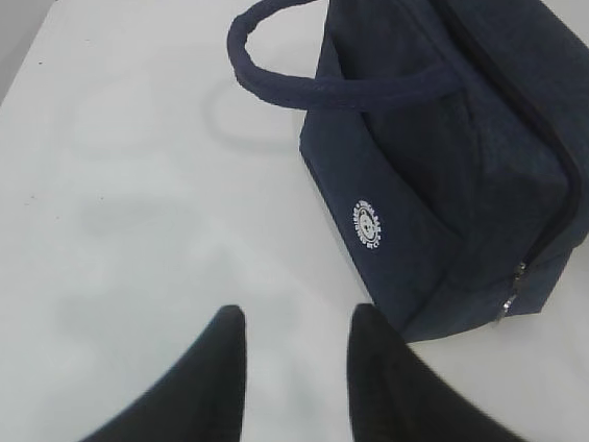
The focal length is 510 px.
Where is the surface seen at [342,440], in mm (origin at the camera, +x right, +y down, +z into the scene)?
(30, 137, 328)

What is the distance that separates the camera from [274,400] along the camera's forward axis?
34.2 centimetres

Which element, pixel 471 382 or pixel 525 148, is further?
pixel 471 382

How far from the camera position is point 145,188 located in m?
0.446

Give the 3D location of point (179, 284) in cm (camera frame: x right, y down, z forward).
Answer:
(-8.7, 4.8, 39.1)

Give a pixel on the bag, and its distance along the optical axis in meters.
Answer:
[455,150], 0.267 meters

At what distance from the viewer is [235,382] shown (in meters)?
0.101

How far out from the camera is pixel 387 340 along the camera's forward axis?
10.0cm

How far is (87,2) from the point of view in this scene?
2.021 ft

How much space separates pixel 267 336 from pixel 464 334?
14.0 centimetres

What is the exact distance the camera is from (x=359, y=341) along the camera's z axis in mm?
103

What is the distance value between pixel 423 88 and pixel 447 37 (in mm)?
54

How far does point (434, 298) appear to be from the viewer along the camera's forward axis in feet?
1.050

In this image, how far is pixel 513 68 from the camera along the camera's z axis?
0.284 meters

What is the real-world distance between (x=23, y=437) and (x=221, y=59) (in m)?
0.396

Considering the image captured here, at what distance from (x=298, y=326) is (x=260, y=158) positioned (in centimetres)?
16.9

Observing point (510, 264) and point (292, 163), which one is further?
point (292, 163)
